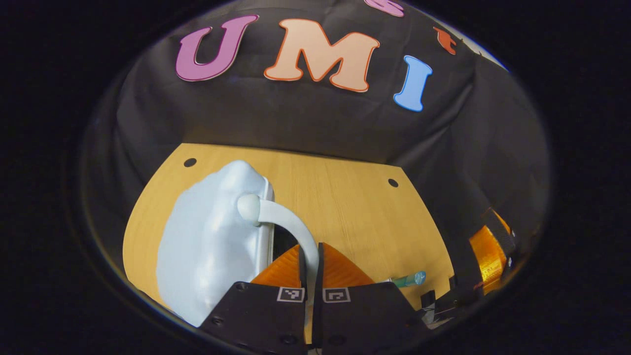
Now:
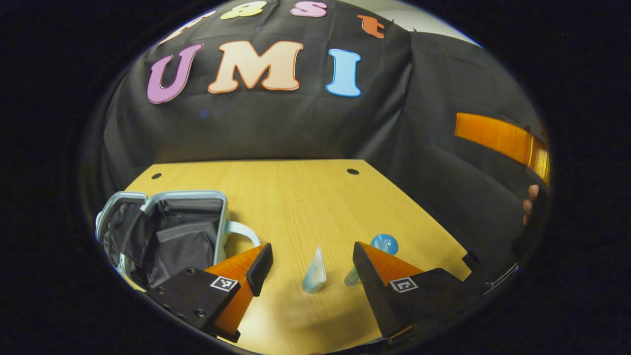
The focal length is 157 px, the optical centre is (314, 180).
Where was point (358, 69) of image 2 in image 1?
[427, 84]
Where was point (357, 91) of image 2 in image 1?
[420, 107]
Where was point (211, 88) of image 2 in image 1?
[268, 74]
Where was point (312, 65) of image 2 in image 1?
[383, 68]
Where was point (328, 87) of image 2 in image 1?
[395, 96]
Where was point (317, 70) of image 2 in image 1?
[388, 75]
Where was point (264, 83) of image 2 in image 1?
[332, 78]
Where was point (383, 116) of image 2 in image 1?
[432, 132]
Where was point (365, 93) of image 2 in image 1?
[426, 110]
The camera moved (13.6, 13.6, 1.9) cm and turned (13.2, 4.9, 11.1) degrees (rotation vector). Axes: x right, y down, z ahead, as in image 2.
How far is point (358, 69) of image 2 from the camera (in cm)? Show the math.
In image 1: (427, 84)
Lens distortion: too large to triangulate
Depth ≈ 50.4 cm
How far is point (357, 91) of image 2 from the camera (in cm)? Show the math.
In image 1: (420, 107)
Lens distortion: too large to triangulate
Depth ≈ 56.4 cm
